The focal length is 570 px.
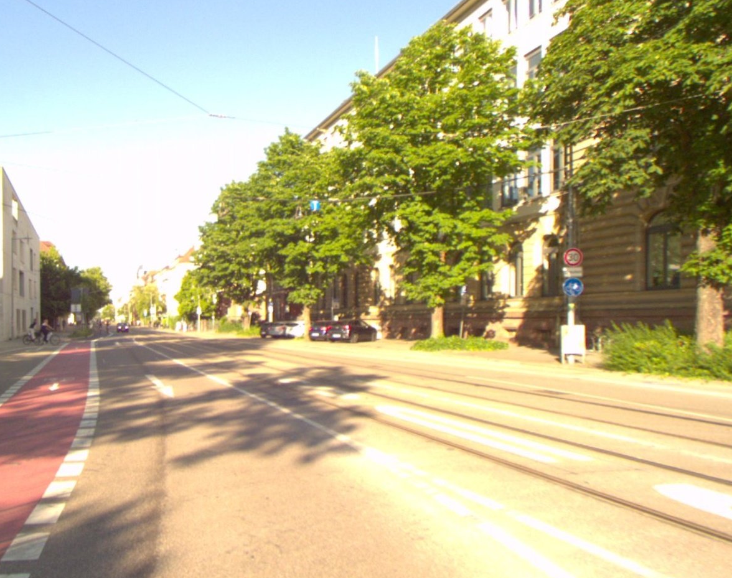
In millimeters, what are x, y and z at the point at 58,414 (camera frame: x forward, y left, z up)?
(9009, 5483, -2243)

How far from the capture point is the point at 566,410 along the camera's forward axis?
1119 cm

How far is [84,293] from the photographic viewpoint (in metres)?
60.4

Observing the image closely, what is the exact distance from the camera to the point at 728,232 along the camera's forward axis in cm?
1663

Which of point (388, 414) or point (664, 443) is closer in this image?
point (664, 443)

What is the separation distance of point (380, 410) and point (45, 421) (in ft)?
19.3

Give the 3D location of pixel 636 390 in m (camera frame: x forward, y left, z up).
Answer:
(15.32, -5.82, -2.41)

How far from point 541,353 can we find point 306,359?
10.1m

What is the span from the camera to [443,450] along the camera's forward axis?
7492mm

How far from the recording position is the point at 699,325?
17.6m

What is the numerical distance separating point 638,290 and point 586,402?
590 inches

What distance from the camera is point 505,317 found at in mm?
32595

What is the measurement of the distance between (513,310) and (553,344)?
3.23 meters

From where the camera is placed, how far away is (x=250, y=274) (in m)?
56.1

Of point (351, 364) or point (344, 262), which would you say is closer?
point (351, 364)

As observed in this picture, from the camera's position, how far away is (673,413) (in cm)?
1161

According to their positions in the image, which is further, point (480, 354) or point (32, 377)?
point (480, 354)

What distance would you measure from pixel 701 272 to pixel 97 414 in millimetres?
15416

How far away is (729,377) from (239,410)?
1224 centimetres

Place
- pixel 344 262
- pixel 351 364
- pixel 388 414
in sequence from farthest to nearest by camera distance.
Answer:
pixel 344 262
pixel 351 364
pixel 388 414

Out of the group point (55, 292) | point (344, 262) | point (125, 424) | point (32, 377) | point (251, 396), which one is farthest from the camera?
point (55, 292)

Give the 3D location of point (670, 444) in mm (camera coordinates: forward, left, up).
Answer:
(8681, -3700, -2056)

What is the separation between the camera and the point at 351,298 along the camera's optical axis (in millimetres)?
49013
